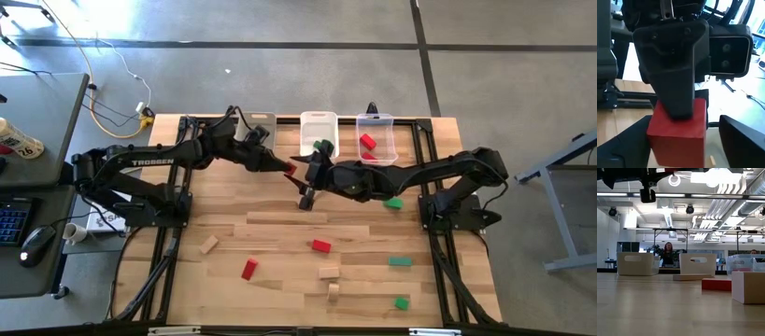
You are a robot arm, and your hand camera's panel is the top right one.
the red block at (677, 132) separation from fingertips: 2.0 cm
